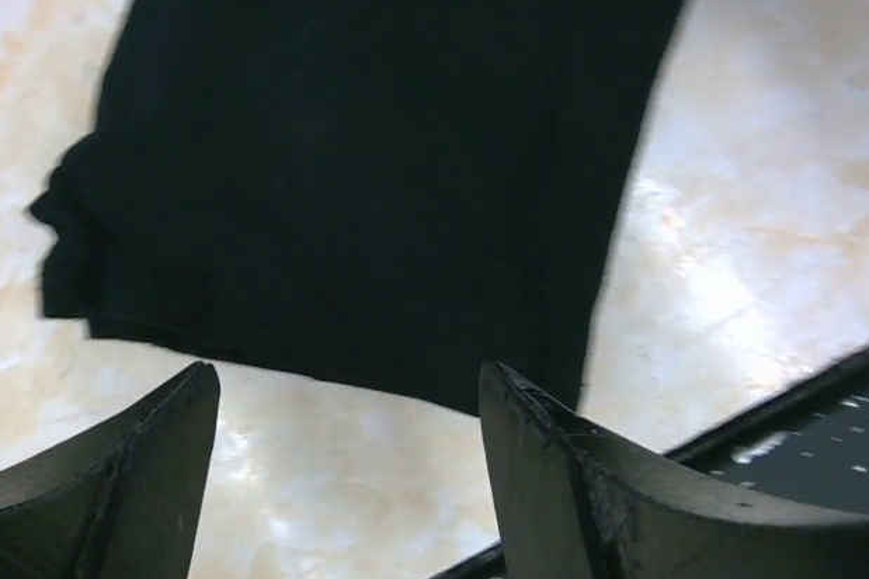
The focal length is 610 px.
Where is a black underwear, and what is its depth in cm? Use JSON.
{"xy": [361, 174], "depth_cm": 21.1}
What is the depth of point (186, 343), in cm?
22.5
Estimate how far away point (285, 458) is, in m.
0.228
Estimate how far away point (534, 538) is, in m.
0.105
